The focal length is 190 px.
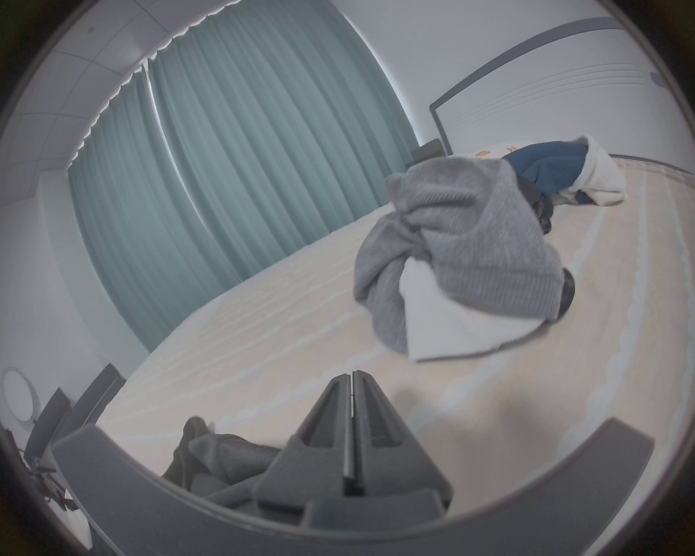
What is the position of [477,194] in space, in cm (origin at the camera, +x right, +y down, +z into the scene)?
(9.7, -6.2, 11.5)

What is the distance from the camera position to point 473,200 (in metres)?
0.116

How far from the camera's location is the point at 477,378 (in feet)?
0.324

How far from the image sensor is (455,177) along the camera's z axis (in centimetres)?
14.5

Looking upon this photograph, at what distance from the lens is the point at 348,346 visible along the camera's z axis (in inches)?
7.27

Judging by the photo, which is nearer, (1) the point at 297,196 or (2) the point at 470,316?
(2) the point at 470,316

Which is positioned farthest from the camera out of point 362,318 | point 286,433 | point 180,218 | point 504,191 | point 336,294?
point 180,218

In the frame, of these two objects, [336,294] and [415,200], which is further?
[336,294]

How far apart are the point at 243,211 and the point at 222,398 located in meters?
1.291

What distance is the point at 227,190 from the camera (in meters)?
1.096

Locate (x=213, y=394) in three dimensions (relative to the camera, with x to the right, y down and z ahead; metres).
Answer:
(-0.185, 0.161, 0.200)

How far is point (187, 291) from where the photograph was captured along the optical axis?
1283mm

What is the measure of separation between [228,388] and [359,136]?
149.3 cm

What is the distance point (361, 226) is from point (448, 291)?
0.671m

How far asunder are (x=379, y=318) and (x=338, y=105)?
150.3 centimetres

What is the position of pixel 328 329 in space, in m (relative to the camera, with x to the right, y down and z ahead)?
(-0.022, 0.063, 0.227)

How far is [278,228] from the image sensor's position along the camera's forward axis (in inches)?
49.15

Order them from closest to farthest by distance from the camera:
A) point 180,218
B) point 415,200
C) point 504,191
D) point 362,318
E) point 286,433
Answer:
point 504,191
point 286,433
point 415,200
point 362,318
point 180,218

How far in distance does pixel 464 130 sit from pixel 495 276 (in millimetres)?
1112

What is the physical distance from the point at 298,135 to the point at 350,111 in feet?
1.332

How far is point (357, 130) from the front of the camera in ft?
3.634

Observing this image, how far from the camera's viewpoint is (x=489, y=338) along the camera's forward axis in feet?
0.315

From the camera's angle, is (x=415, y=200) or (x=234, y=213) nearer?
(x=415, y=200)
